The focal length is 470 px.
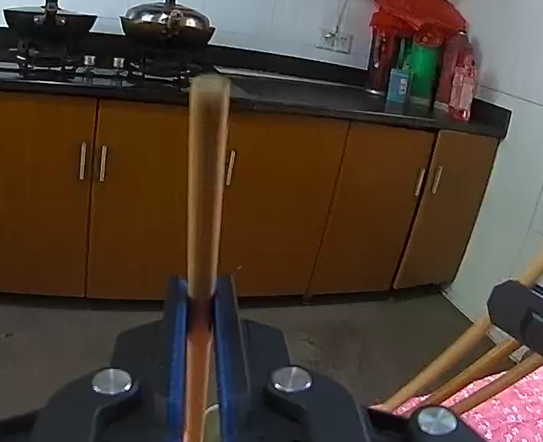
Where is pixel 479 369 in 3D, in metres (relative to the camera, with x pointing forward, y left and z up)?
(0.195, -0.097, -0.069)

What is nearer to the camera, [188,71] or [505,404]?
[505,404]

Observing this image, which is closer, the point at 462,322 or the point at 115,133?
the point at 115,133

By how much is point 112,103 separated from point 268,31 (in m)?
0.87

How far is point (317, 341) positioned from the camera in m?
1.59

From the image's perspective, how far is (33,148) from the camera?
45.81 inches

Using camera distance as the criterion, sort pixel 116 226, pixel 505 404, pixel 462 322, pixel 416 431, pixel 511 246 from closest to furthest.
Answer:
pixel 416 431, pixel 505 404, pixel 116 226, pixel 511 246, pixel 462 322

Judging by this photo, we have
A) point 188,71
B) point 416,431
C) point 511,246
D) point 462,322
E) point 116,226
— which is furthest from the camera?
point 462,322

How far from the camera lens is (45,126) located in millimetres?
1151

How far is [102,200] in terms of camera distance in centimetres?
130.4

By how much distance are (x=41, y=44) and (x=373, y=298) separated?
5.154 feet

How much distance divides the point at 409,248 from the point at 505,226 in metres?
0.42

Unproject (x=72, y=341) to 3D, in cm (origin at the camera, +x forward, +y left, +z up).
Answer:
(129.5, 58.3, -37.5)

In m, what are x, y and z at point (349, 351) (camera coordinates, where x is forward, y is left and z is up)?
(1.563, -0.274, -0.447)

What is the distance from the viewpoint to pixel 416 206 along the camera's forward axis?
1.72 metres

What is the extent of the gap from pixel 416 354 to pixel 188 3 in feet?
5.12

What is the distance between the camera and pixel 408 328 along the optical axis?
1763 mm

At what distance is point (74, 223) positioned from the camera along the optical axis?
130.4 centimetres

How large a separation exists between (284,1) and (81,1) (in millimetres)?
814

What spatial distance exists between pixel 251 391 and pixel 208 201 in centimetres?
3.8

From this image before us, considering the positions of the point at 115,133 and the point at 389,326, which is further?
the point at 389,326

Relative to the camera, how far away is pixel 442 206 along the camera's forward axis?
176.9cm

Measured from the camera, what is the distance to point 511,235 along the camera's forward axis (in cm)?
171.0
